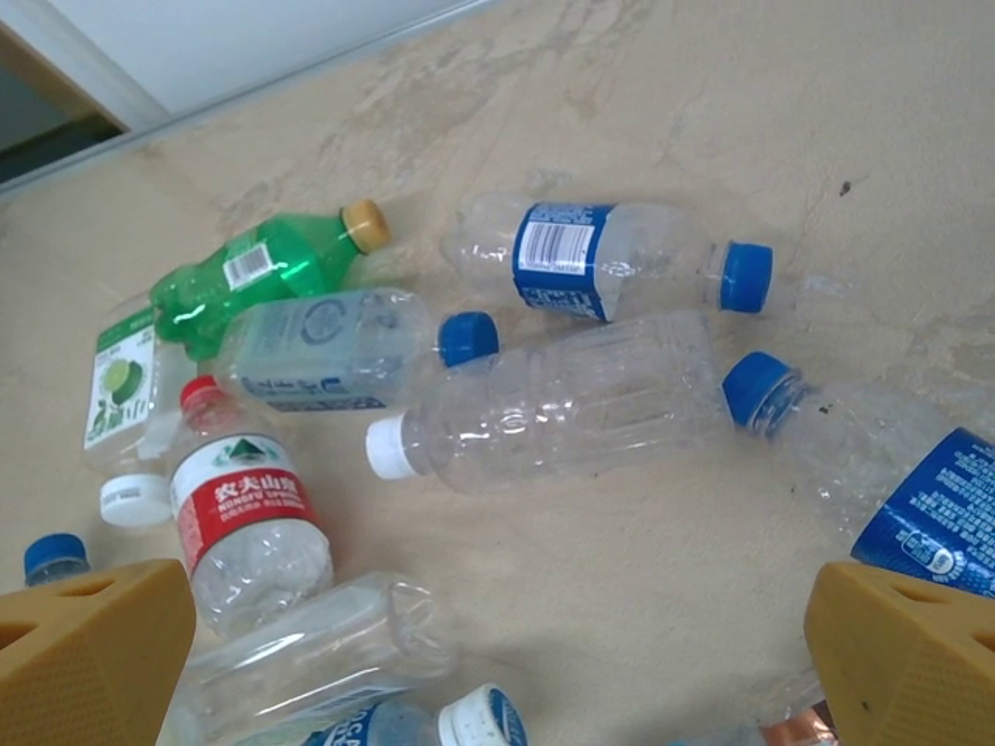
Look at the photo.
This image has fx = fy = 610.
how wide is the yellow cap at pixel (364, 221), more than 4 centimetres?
no

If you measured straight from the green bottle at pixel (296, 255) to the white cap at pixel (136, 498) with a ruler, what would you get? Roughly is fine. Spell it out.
seventeen centimetres

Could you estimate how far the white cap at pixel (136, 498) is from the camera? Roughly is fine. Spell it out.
thirty-six centimetres

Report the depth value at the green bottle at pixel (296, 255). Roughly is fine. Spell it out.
thirty-seven centimetres

